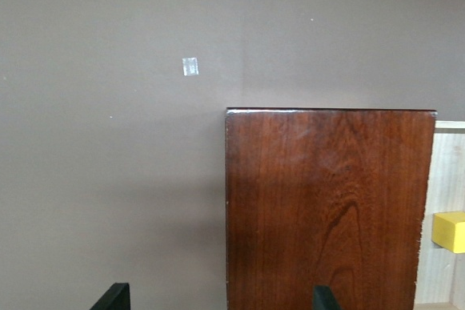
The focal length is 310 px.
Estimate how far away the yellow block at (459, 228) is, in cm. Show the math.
True span ≈ 6.6 cm
Opposite edges: (459, 211), (459, 252)
Span in the image = 252 - 211 = 41 px
Distance = focal length · true span / span in the image = 310 · 6.6 / 41 = 49.9 cm
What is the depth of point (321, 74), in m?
0.560
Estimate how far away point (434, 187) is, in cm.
49.5
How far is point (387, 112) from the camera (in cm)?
36.9
